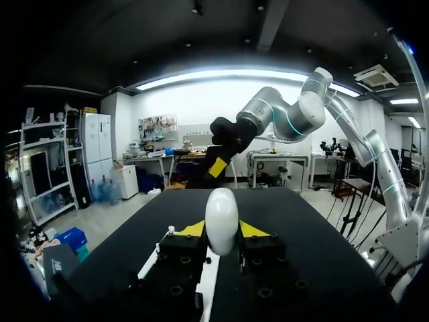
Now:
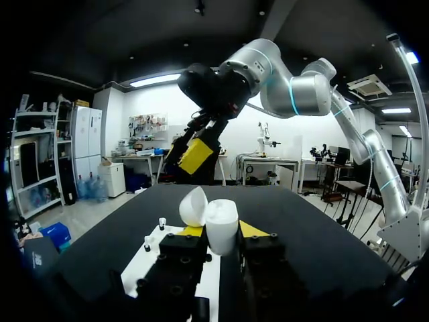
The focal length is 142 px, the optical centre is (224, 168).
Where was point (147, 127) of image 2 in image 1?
[157, 128]
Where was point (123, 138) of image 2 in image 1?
[134, 140]
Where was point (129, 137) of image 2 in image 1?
[139, 139]
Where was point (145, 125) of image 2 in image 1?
[155, 126]
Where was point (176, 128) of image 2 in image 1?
[186, 128]
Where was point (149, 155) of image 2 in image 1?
[161, 156]
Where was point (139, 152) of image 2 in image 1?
[151, 154]
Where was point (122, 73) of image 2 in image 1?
[127, 77]
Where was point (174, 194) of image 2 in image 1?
[183, 199]
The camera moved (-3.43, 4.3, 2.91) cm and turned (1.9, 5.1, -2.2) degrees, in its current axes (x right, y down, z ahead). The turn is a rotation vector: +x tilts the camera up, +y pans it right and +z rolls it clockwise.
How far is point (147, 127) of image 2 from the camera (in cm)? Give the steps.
Same point in image 1: (157, 128)
Lens distortion: too large to triangulate
Estimated depth ≈ 294.2 cm
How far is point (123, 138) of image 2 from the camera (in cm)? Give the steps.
Same point in image 1: (134, 140)
Lens distortion: too large to triangulate
Estimated depth ≈ 297.3 cm
